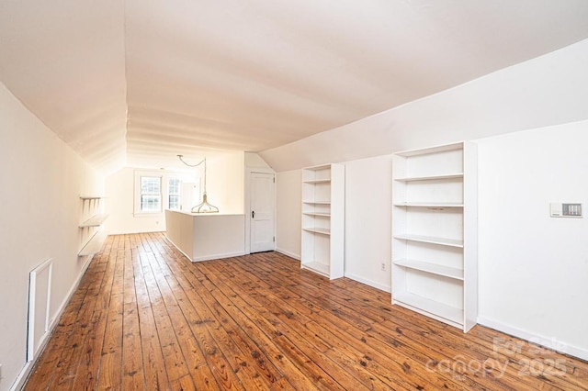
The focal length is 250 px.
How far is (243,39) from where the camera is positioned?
1701 millimetres

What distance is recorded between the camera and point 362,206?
161 inches

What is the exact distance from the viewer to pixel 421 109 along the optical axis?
2.77m

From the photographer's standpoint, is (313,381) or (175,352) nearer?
(313,381)

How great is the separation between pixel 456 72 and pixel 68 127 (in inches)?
151

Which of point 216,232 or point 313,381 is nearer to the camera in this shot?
point 313,381

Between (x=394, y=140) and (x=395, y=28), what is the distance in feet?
6.28

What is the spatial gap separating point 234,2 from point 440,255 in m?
3.29

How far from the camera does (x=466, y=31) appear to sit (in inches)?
63.4

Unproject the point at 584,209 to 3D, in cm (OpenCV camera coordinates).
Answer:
(242, 12, 212)

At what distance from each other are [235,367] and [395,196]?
2.60 metres

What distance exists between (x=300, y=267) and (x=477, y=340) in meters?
2.90

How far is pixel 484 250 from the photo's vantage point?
8.89 ft

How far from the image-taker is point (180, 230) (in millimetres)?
6133

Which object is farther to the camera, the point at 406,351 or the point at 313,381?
the point at 406,351

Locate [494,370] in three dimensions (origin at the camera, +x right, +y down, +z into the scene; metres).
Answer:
(1.57, 1.37, 1.99)

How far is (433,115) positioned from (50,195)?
402 centimetres

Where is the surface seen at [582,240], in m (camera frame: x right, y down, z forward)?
(2.42, 0.37, 2.13)

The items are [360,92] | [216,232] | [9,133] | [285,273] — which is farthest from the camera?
[216,232]

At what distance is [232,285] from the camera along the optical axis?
12.6 ft

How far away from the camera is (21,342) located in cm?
184

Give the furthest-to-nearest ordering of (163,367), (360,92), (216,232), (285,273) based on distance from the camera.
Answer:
(216,232)
(285,273)
(360,92)
(163,367)

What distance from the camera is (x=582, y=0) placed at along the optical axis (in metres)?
1.37
